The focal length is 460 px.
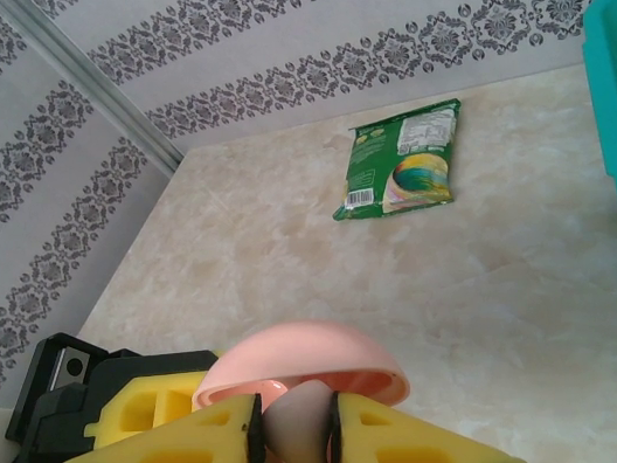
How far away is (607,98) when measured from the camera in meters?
0.324

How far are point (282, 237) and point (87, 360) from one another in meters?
0.431

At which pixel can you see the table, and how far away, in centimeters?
(480, 299), 39.8 centimeters

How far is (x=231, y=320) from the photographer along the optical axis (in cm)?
54.3

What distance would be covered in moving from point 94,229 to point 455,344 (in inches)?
25.85

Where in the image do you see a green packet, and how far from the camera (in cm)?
(399, 177), 50.0 cm

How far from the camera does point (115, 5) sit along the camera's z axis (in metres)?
0.656

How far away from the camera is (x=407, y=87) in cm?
60.6

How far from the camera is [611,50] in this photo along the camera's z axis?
360mm

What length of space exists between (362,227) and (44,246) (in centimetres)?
53.2

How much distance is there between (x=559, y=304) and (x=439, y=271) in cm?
10.5

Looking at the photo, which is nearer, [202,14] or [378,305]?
[378,305]

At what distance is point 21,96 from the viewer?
710 mm

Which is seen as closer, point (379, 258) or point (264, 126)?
point (379, 258)

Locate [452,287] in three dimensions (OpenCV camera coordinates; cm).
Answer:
(13.1, 5.1, 41.9)

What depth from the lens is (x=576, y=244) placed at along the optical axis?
1.260 ft

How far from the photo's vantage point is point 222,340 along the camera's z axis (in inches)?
20.89

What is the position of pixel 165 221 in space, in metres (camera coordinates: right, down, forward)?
(-0.243, -0.017, 0.774)

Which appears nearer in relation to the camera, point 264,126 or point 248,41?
point 248,41
